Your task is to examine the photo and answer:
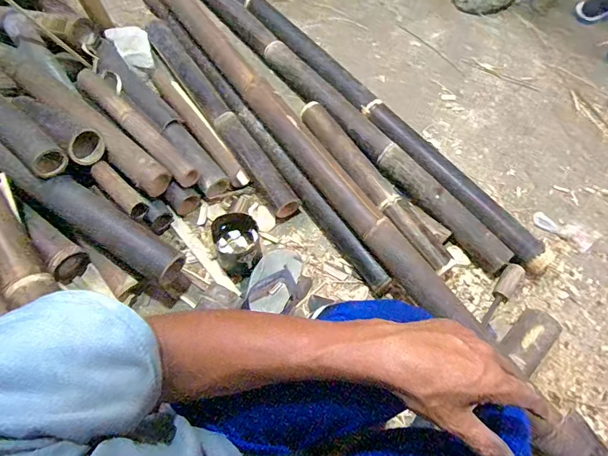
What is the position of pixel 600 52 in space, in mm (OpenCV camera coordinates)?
(943, -559, 1242)

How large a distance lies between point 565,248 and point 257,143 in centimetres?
79.1

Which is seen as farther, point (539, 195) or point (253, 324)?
point (539, 195)

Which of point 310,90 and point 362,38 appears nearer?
point 310,90

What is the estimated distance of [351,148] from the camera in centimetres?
98.7

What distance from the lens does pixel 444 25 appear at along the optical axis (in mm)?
1296

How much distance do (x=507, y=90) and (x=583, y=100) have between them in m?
0.218

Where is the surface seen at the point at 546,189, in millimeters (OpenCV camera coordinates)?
(626, -100, 1009)

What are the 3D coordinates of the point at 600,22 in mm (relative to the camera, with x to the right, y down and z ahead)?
(959, -666, 1265)

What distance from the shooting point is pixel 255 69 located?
100.4 centimetres

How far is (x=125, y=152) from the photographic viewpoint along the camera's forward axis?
34.43 inches

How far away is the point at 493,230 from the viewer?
88.3cm

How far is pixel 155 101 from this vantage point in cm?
100.2

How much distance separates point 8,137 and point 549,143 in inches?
51.23

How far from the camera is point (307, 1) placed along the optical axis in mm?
1319

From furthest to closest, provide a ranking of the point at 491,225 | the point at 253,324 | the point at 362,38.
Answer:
the point at 362,38
the point at 491,225
the point at 253,324

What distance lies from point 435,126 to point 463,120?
9.0 centimetres

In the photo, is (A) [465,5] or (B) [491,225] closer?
(B) [491,225]

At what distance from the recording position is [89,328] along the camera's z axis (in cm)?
29.1

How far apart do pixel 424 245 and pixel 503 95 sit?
0.607m

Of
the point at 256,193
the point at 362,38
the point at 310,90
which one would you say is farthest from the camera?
the point at 362,38

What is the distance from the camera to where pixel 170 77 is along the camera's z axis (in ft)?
3.556

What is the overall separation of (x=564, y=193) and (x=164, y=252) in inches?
39.53
